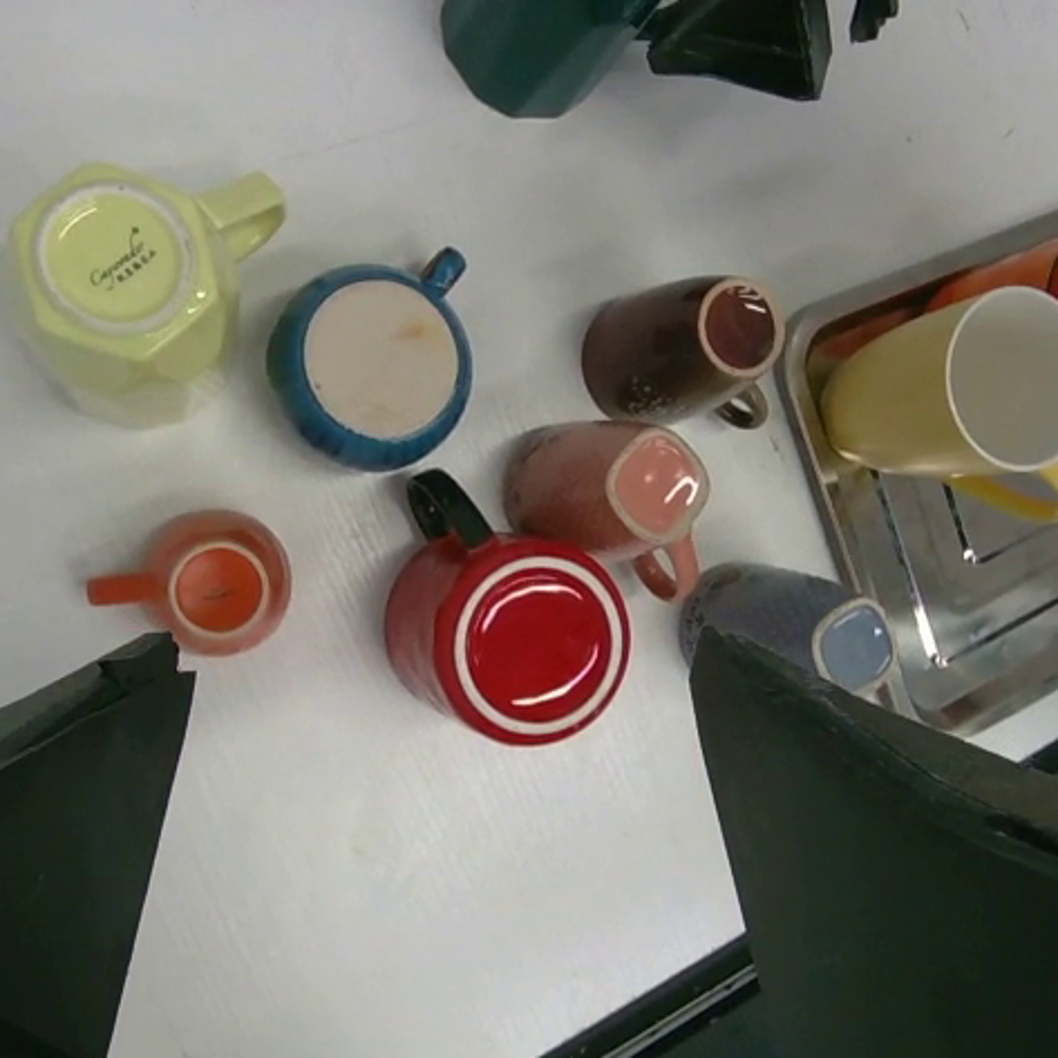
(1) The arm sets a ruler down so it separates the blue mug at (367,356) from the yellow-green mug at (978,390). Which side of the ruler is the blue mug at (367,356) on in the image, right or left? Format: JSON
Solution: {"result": "left"}
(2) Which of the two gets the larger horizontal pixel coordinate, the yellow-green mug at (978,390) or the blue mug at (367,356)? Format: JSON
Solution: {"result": "the yellow-green mug"}
